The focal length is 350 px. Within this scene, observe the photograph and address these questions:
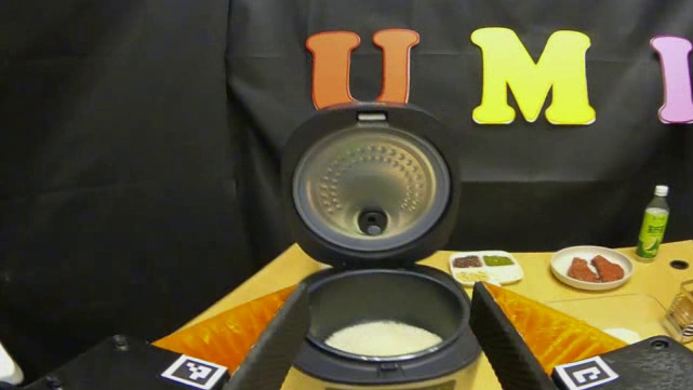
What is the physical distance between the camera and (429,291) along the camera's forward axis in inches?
15.86

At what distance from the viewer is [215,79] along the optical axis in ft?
2.77

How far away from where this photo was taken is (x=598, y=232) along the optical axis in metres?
0.77

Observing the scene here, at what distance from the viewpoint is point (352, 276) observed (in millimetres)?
428

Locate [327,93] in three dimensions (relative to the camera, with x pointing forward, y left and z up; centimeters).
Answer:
(86.9, 5.7, 29.9)

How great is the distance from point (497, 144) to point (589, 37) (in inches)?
17.18

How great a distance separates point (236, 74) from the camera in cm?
87.6

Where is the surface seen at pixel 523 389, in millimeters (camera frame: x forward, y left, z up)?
(78, -48, -70)

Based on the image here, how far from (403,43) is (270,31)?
376mm

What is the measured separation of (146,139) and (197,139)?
146 millimetres

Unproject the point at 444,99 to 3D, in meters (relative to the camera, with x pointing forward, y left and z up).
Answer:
(0.812, -0.246, 0.271)

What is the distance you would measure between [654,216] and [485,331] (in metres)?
0.73

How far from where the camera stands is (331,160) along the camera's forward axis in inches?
15.18

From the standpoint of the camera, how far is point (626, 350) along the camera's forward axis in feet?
0.21

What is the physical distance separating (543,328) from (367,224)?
333 millimetres

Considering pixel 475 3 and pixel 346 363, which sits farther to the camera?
pixel 475 3

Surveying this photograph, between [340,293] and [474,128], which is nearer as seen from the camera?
[340,293]

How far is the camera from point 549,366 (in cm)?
7.7

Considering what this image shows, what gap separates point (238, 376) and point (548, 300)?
2.077ft

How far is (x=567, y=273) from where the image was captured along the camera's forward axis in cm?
60.4

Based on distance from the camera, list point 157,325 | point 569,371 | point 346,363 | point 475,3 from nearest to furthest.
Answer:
point 569,371 → point 346,363 → point 475,3 → point 157,325

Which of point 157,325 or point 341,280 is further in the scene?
point 157,325

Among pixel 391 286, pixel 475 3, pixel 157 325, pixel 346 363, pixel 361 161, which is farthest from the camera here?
pixel 157 325
